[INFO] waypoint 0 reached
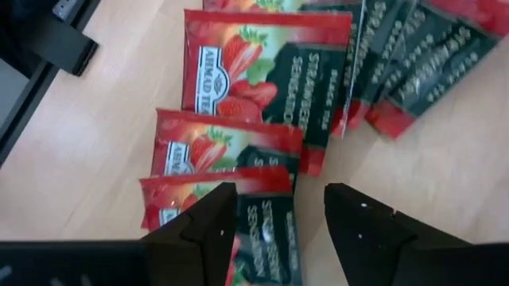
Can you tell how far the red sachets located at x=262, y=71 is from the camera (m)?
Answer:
0.114 m
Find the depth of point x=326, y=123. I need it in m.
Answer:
0.108 m
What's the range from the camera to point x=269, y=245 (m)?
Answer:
0.115 m
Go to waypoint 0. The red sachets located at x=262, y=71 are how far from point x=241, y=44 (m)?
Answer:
0.016 m
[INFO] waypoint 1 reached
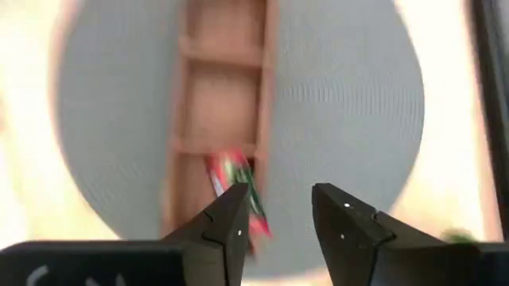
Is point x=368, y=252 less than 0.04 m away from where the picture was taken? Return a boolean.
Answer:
False
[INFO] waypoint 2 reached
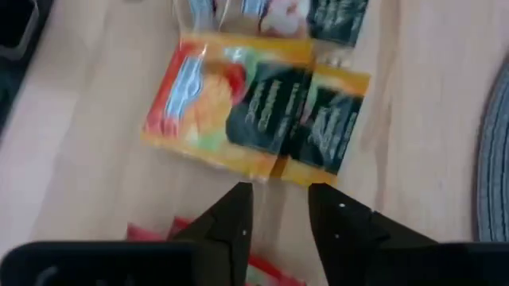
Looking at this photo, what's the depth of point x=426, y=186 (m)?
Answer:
0.123 m
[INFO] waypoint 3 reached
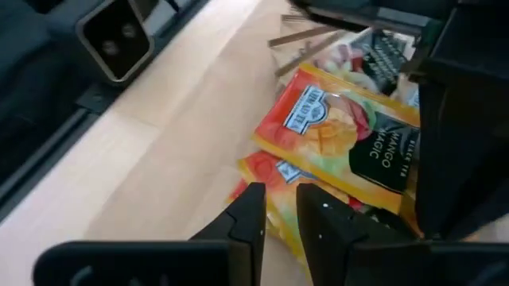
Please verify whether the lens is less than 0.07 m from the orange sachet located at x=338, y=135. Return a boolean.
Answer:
False
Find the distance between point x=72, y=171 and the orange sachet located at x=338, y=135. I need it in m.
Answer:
0.152 m
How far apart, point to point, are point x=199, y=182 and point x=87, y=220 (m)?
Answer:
0.061 m
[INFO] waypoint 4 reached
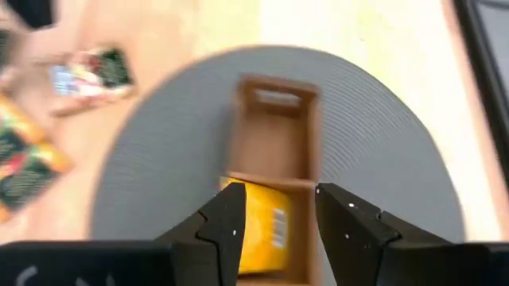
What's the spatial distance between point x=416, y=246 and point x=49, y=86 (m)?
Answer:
0.306 m
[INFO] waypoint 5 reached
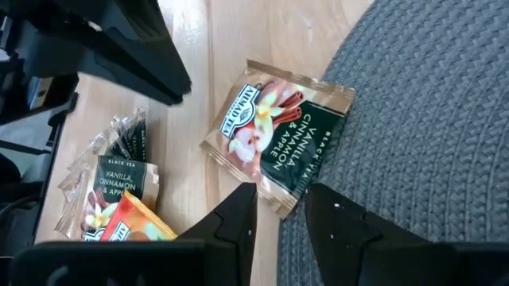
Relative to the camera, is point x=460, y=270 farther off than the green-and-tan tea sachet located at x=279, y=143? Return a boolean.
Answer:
False
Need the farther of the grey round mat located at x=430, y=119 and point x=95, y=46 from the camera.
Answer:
Point x=95, y=46
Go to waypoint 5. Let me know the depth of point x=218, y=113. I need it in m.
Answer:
0.172 m
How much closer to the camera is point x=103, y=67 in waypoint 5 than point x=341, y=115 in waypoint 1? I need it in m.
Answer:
0.125 m
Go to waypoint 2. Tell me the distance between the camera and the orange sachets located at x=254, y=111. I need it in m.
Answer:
0.119 m
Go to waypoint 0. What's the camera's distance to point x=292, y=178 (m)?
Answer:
0.113 m
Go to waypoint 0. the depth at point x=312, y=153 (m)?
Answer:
0.113 m
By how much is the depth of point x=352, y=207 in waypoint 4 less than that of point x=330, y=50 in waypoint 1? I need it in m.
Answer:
0.187 m
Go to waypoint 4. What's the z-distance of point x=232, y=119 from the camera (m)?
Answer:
0.266 m
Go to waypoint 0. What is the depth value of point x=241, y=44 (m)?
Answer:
0.116 m
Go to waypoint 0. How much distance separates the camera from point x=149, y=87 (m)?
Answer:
0.149 m
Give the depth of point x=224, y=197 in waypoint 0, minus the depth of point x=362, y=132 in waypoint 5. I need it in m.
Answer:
-0.029 m
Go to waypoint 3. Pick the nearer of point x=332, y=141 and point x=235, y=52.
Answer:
Point x=332, y=141
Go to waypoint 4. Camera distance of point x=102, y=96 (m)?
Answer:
0.249 m
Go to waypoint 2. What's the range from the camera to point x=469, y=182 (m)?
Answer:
0.120 m
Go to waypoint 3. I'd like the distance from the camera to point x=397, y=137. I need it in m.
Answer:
0.130 m
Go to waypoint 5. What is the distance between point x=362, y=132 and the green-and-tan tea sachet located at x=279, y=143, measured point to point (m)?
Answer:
0.041 m
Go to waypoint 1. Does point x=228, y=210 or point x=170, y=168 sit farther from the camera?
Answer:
Point x=170, y=168
